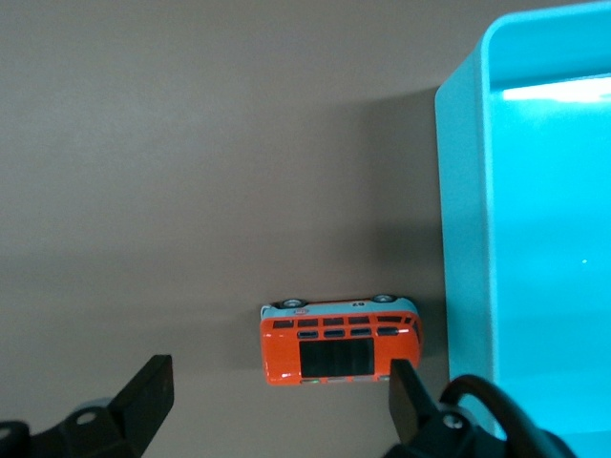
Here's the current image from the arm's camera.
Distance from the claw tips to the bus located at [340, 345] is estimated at 94mm.
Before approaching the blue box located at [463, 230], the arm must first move 108mm to the right and 52mm up.
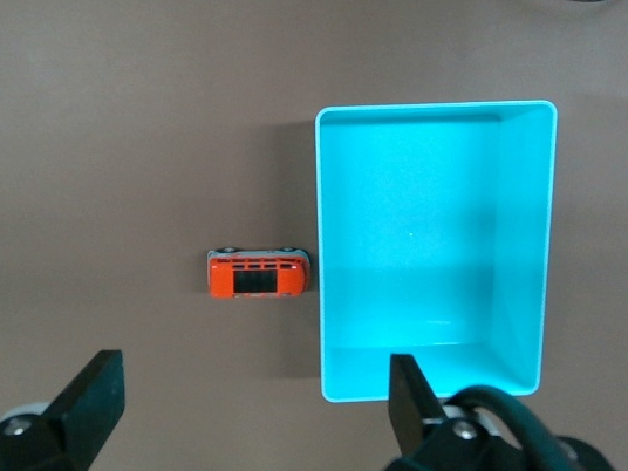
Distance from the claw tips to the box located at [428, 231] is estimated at 445mm.
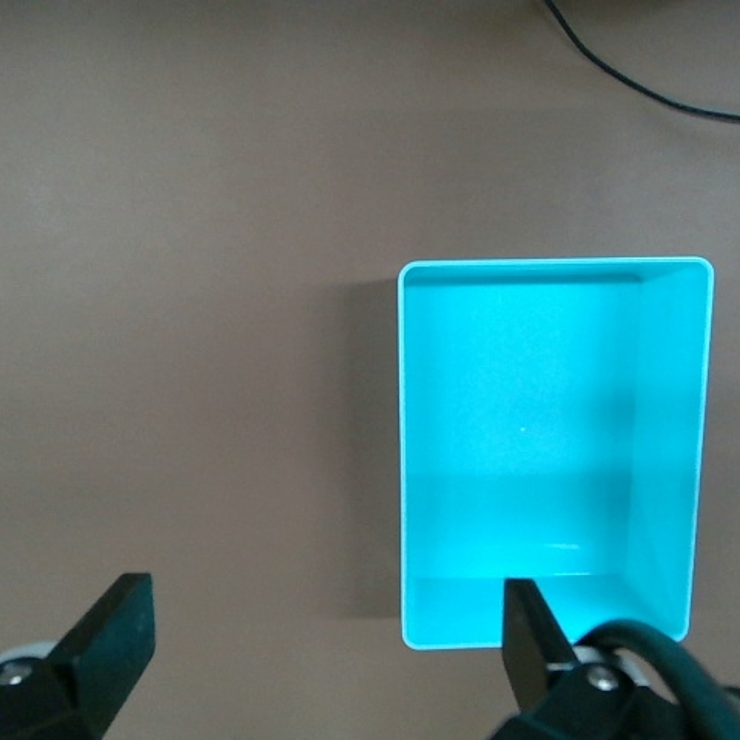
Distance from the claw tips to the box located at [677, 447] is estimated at 418mm.
